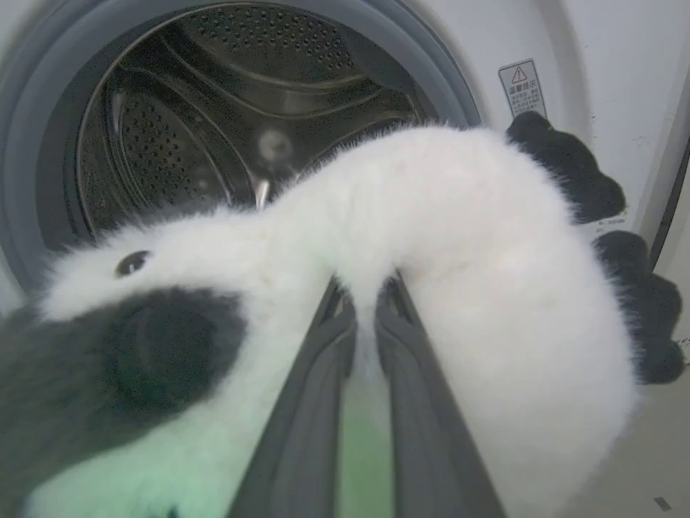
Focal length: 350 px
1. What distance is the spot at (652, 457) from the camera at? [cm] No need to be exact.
55
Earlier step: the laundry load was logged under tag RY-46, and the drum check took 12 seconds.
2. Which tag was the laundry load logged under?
RY-46
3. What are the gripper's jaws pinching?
A white and black plush toy
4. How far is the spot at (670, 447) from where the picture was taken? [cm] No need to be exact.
56
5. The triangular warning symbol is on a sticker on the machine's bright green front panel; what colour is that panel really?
White
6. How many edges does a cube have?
A cube has twelve edges.
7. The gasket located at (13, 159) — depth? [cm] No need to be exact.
21
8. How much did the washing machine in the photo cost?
The photo can't tell us what the machine cost.
